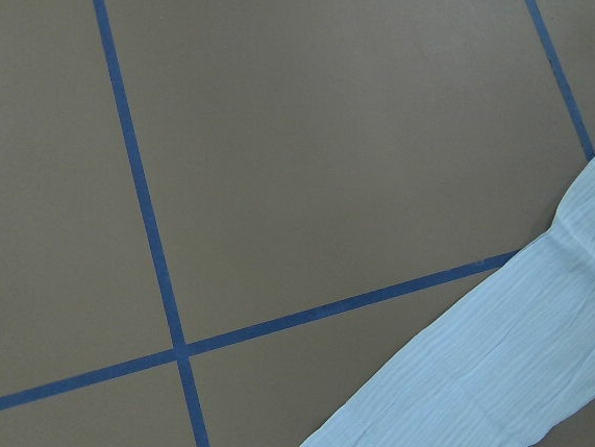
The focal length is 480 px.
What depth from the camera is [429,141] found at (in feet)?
1.443

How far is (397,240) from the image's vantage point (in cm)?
42.1

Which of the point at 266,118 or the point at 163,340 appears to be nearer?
the point at 163,340

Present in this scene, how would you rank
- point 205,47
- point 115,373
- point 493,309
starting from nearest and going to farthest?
1. point 115,373
2. point 493,309
3. point 205,47

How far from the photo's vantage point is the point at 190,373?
389mm

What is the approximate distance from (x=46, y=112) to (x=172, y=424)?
285mm

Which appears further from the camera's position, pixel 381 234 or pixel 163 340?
pixel 381 234

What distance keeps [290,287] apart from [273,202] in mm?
74

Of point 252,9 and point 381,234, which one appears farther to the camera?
point 252,9

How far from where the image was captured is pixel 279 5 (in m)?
0.455

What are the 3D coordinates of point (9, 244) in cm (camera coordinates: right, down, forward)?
(-23.7, 1.7, 39.8)

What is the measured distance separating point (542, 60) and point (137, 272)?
1.374ft

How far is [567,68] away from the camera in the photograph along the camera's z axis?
1.521 ft

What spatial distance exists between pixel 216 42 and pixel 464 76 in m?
0.231

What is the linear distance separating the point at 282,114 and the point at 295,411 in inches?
9.99

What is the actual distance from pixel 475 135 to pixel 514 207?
0.073 meters

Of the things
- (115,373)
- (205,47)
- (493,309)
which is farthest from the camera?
(205,47)

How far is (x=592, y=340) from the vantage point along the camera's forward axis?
414 millimetres

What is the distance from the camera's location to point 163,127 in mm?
425

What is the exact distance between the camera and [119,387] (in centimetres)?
38.3

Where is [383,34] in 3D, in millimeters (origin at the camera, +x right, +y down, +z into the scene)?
(81, -176, 456)

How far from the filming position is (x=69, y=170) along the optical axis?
16.24 inches

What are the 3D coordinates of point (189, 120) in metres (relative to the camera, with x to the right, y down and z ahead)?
(-0.095, -0.091, 0.428)
